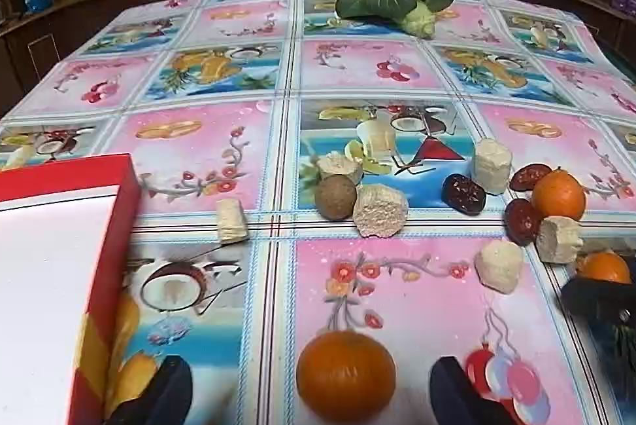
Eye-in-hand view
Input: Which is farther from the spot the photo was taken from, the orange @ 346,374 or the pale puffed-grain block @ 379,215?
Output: The pale puffed-grain block.
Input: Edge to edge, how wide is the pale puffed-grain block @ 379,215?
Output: 2.6 cm.
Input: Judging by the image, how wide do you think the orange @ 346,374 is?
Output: 3.4 cm.
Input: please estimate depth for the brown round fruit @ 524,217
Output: 19.4 cm.
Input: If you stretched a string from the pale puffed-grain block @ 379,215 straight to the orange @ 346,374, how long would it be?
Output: 9.2 cm.
